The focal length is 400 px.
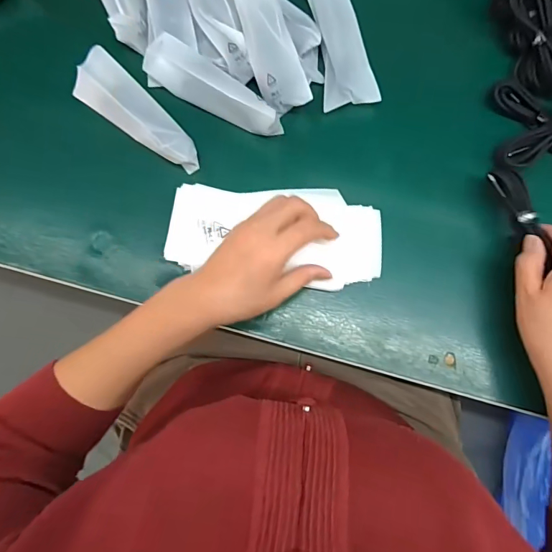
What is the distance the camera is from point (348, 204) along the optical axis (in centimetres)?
40.3

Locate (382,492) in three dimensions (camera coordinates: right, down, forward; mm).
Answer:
(61, 121, 235)

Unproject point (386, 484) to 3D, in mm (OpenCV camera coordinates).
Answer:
(65, 119, 239)

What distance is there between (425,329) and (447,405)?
17.2cm

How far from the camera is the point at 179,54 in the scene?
0.413m

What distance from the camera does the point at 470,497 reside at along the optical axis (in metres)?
0.238

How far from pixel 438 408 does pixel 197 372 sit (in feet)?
0.945

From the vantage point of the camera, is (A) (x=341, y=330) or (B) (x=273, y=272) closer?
(B) (x=273, y=272)

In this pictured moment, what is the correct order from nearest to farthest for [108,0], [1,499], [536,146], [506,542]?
1. [506,542]
2. [1,499]
3. [536,146]
4. [108,0]

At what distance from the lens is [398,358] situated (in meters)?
0.392

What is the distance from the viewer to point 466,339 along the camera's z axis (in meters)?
0.390

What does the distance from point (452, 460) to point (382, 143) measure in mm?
311

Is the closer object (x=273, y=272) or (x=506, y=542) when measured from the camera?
(x=506, y=542)

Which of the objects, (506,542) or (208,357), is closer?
(506,542)

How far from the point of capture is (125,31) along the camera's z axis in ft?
1.378

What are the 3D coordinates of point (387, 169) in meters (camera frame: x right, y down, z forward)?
(0.120, -0.116, 0.419)

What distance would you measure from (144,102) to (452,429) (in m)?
0.504

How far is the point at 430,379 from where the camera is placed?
15.28 inches

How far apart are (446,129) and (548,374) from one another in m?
0.256

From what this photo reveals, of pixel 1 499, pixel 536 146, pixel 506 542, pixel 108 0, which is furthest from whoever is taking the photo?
pixel 108 0

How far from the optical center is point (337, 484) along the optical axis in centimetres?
23.7

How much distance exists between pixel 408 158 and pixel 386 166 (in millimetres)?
24

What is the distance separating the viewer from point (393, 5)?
451 millimetres
